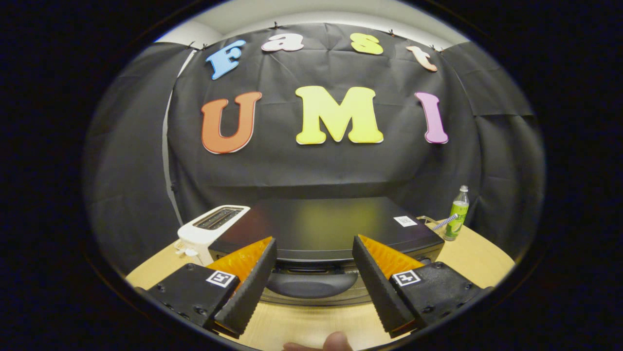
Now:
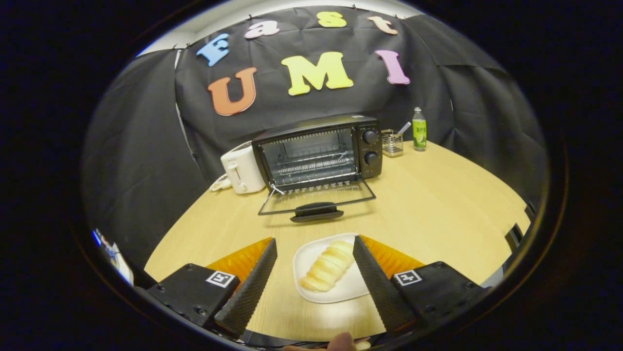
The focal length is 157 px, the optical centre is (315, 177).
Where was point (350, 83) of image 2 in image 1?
[380, 137]
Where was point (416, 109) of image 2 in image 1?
[463, 189]
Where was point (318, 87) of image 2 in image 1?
[337, 137]
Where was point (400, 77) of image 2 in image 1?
[439, 134]
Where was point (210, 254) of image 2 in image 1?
out of view
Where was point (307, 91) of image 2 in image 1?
[321, 141]
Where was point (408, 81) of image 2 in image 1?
[446, 139]
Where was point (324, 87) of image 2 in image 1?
[346, 138]
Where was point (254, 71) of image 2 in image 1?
[258, 98]
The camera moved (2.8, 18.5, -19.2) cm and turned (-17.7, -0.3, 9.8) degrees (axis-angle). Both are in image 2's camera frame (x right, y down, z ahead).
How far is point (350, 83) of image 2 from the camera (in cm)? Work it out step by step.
Same point in image 1: (380, 137)
Lens distortion: too large to triangulate
Estimated depth ≈ 67.0 cm
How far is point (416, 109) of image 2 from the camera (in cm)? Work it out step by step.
Same point in image 1: (463, 189)
Lens distortion: too large to triangulate
Estimated depth ≈ 48.6 cm
